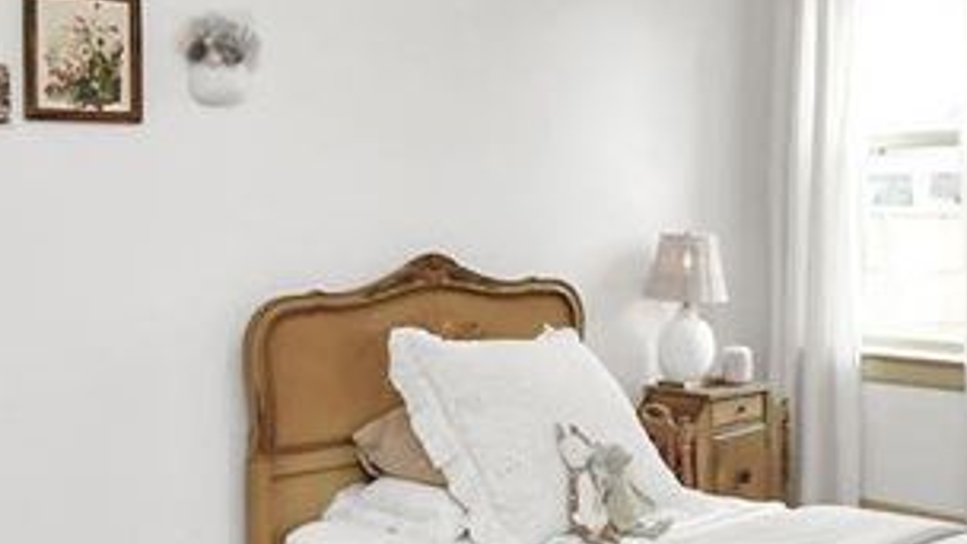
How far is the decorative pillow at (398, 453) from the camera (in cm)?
365.2
